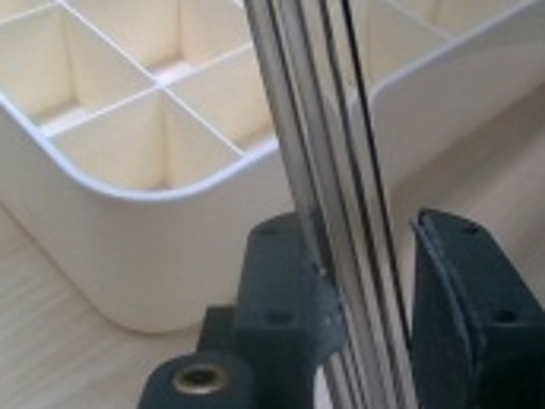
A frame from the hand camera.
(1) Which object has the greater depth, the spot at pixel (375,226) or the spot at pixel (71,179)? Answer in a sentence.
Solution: That would be the spot at pixel (71,179).
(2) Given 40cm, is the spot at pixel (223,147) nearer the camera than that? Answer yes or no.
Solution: yes
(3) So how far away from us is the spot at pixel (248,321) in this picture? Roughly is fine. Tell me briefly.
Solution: Maybe 8cm.
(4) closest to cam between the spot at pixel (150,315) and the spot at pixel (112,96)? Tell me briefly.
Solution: The spot at pixel (150,315), by the look of it.
